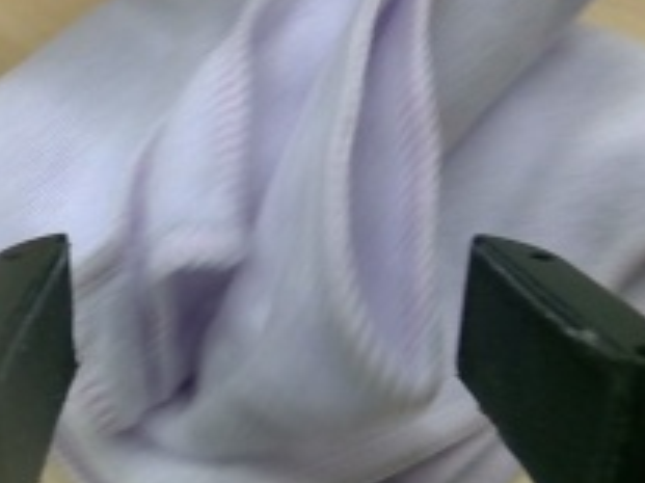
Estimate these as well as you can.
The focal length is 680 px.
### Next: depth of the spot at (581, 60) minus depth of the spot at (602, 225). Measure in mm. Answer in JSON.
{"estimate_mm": 28}

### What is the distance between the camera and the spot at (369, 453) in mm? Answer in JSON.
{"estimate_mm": 143}

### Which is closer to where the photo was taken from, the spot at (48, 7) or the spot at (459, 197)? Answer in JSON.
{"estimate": "spot at (459, 197)"}

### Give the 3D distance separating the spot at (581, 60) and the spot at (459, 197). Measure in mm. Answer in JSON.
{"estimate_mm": 59}

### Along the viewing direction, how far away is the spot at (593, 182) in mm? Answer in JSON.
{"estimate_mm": 192}

